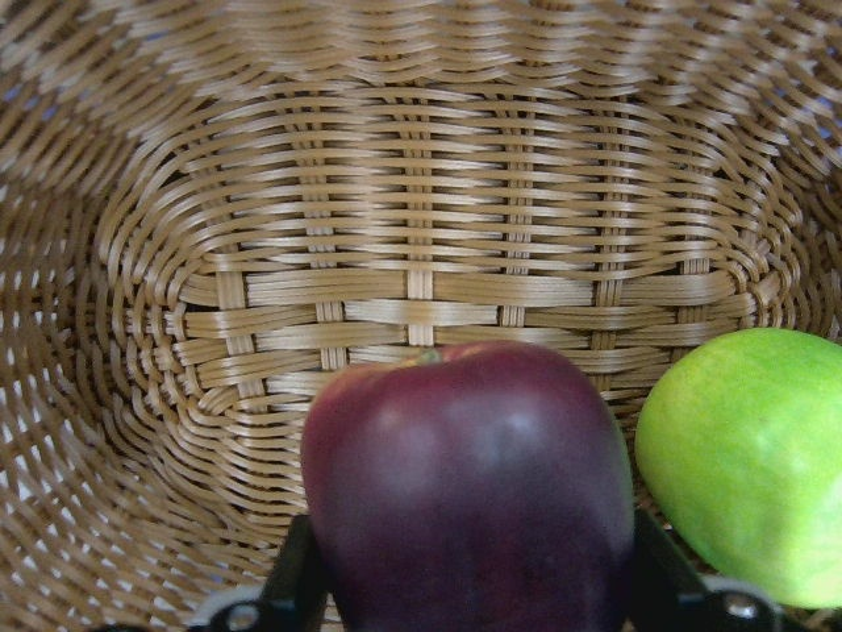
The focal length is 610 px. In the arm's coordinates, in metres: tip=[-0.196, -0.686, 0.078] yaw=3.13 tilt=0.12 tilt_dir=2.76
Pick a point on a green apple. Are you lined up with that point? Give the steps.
Green apple: at (738, 441)
Spot straight below the gripper: (469, 538)
Error right in the picture ~ 0.082 m
Error up in the picture ~ 0.018 m
Picture right, in the arm's axes = (cos(yaw), sin(yaw)) = (cos(3.13), sin(3.13)) = (-1.000, 0.012)
Picture up, in the arm's axes = (-sin(yaw), cos(yaw)) = (-0.012, -1.000)
Move = error right * picture right + error up * picture up = 0.082 * (-1.000, 0.012) + 0.018 * (-0.012, -1.000) = (-0.082, -0.017) m
New position = tip + move = (-0.196, -0.686) + (-0.082, -0.017) = (-0.278, -0.703) m
Distance to move = sqrt((-0.082)**2 + (-0.017)**2) = 0.084 m
Lined up (within 0.02 m)? 0.084 >= 0.02, so no
